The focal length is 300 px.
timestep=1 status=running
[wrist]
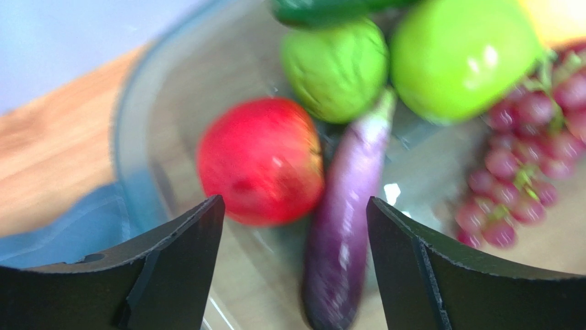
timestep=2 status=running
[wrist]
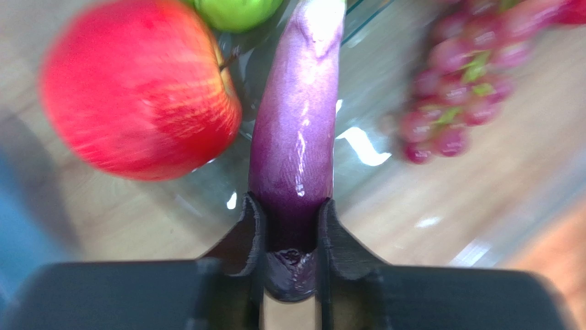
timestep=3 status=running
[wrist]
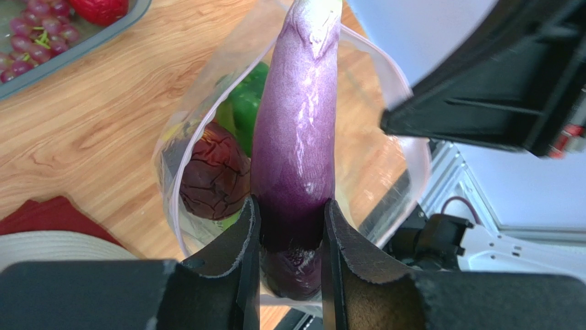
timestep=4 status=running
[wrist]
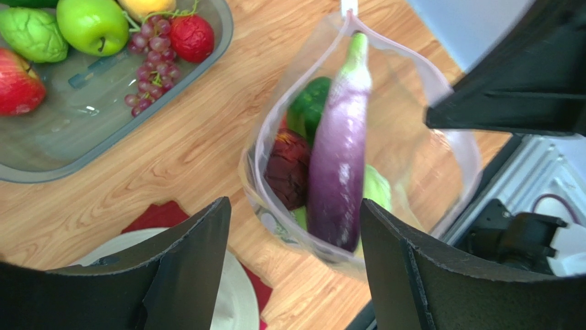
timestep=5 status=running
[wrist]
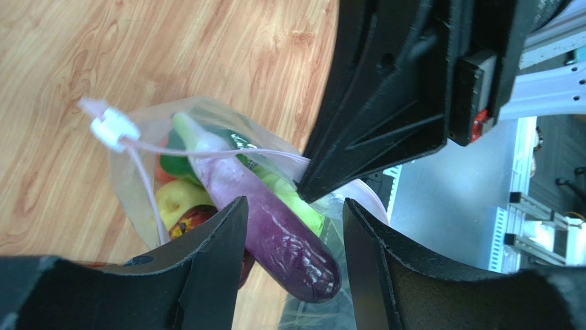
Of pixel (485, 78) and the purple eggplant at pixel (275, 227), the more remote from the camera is the purple eggplant at pixel (275, 227).
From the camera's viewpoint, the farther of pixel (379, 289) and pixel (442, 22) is pixel (442, 22).
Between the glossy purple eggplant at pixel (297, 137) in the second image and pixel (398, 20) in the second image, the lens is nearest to the glossy purple eggplant at pixel (297, 137) in the second image.
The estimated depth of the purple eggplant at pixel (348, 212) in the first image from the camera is 7.5 in.
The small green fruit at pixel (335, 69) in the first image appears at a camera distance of 6.5 in.
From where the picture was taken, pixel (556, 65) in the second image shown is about 8.3 in away.
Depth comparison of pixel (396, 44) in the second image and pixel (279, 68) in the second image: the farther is pixel (396, 44) in the second image.
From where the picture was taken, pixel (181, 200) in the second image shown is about 7.6 in away.
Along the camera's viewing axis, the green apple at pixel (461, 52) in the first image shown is 6.0 in out.
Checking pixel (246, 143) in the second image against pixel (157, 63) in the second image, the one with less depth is pixel (157, 63) in the second image.
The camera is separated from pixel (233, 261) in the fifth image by 4.4 in.
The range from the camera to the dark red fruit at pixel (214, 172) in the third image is 8.1 in.
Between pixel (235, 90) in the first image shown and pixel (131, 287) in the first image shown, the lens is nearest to pixel (131, 287) in the first image shown.
